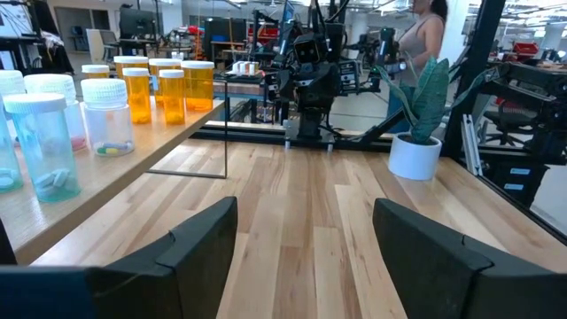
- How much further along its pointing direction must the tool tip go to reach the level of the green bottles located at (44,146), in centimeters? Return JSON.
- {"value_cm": 5.8}
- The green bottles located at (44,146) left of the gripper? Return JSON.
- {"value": true}
